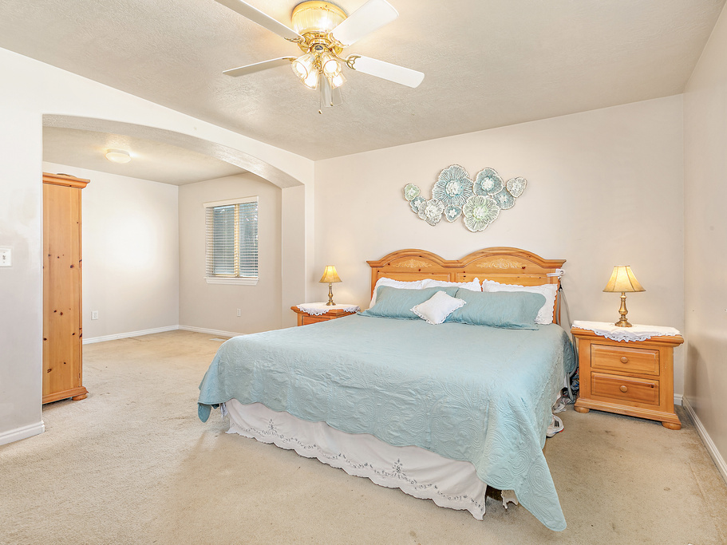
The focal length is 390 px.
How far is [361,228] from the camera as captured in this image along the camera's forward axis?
468cm

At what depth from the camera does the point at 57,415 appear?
9.92ft

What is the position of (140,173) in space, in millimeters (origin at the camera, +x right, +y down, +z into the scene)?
(-3247, -1447, 5829)

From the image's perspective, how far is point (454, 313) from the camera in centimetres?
327

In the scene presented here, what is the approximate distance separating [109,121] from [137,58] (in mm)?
680

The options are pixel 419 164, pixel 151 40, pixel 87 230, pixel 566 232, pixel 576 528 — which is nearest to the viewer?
pixel 576 528

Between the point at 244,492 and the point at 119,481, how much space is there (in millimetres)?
684

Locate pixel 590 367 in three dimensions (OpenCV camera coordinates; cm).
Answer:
(171, 71, 288)

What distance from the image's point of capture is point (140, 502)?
188 centimetres

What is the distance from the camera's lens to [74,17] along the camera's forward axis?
85.7 inches

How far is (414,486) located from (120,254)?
5.82 metres

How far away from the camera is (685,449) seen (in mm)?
2283

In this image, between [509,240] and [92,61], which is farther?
[509,240]

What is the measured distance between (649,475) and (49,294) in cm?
441

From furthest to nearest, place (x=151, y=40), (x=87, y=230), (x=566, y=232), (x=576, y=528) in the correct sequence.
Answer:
1. (x=87, y=230)
2. (x=566, y=232)
3. (x=151, y=40)
4. (x=576, y=528)

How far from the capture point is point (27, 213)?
2605 mm

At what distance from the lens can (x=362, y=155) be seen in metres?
4.64

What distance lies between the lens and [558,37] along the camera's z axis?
2252 mm

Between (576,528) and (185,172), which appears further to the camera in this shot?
(185,172)

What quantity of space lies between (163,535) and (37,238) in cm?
212

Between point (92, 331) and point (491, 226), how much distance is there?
5597 millimetres

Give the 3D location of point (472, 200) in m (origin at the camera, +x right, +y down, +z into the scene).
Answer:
(1.10, -0.72, 3.90)

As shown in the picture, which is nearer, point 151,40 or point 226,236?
point 151,40
